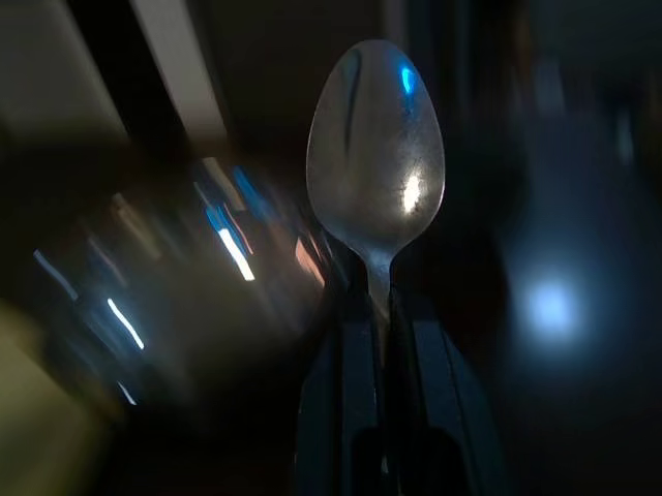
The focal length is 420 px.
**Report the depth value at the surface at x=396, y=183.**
117 mm

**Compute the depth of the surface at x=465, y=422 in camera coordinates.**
65 mm

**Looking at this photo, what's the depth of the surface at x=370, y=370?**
74 mm

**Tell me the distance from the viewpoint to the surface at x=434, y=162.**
118 mm

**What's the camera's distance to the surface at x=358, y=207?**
118 mm

